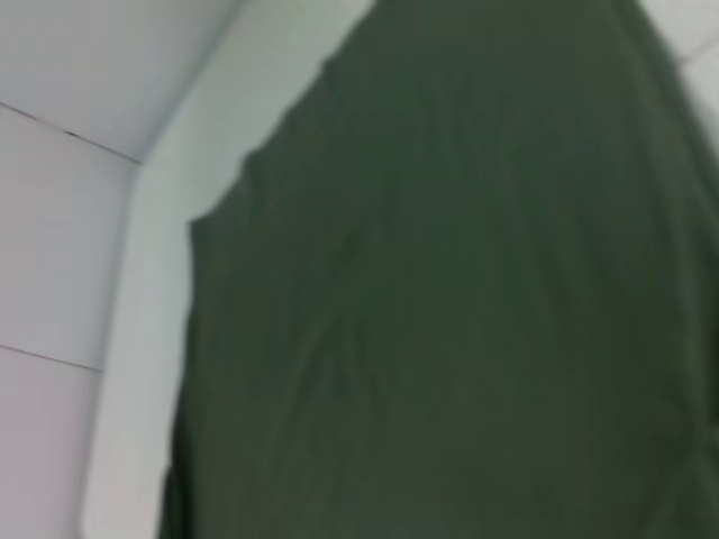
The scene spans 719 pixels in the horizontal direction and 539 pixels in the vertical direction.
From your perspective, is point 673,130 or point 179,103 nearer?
point 673,130

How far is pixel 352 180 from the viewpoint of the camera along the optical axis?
527 mm

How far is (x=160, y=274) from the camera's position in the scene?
92.0 centimetres

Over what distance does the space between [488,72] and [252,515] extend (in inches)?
13.66

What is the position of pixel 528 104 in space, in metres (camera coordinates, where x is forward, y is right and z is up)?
(0.378, 0.090, 0.092)

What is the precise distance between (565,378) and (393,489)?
0.414 feet

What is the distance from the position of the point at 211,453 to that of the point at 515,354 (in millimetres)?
352

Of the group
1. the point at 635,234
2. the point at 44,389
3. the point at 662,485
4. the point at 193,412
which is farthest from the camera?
the point at 44,389

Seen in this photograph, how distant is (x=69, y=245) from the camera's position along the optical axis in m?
1.026

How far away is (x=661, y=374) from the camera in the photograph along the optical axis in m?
0.260

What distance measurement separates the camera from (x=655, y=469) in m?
0.251

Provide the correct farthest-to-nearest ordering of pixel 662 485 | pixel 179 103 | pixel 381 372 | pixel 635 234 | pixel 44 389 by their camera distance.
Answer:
pixel 179 103
pixel 44 389
pixel 381 372
pixel 635 234
pixel 662 485

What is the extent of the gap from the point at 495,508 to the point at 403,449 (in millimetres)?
77

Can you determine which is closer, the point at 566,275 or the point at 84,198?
the point at 566,275

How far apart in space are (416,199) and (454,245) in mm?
62

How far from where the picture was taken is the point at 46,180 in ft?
3.448

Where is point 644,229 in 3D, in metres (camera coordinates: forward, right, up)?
(0.288, 0.117, 0.018)

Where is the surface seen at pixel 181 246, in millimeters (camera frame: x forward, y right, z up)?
(874, -236, 33)

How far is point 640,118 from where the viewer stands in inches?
12.13

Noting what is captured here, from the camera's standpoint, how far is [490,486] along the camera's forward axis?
1.032ft

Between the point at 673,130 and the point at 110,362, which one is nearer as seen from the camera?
the point at 673,130

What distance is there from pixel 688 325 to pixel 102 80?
974mm

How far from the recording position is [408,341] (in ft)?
1.318
